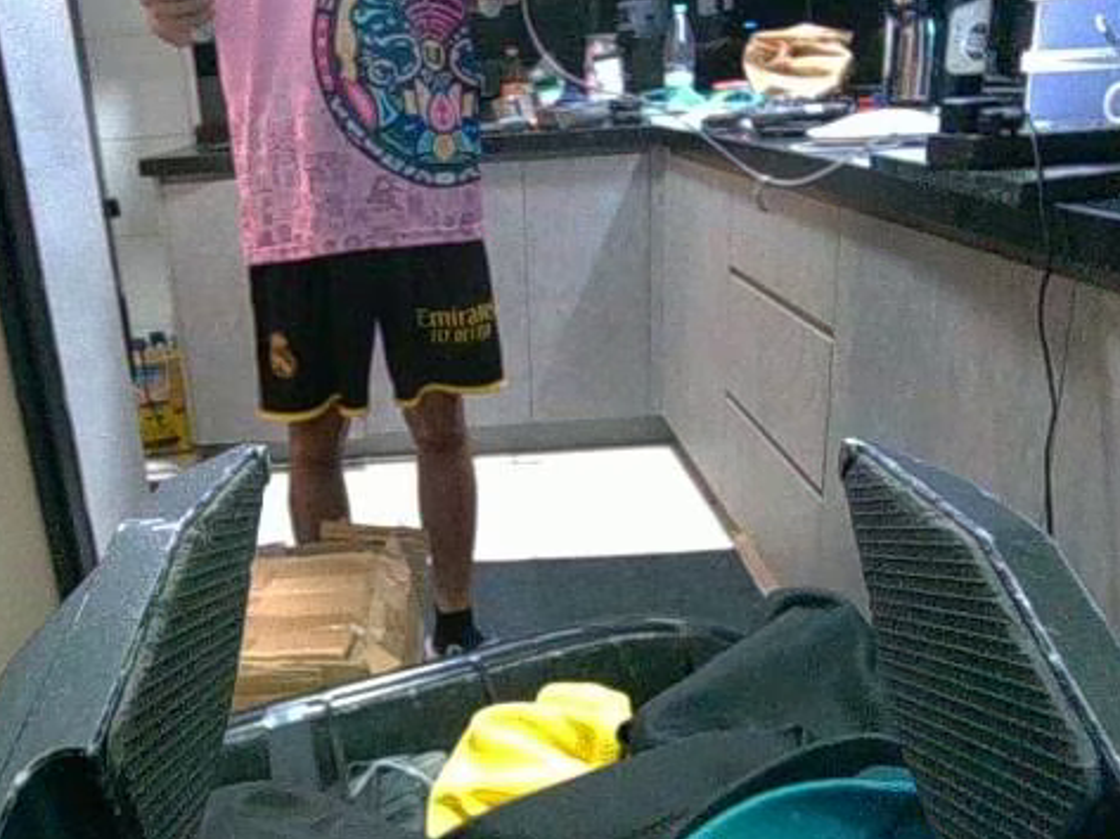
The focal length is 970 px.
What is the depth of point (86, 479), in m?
1.120
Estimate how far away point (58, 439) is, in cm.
105.2
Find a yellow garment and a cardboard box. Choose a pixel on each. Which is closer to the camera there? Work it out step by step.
Yellow garment: at (522, 750), depth ≈ 34.9 cm
Cardboard box: at (337, 603), depth ≈ 102.4 cm
Comparison: 34.9 < 102.4
Closer: yellow garment
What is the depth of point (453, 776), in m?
0.356
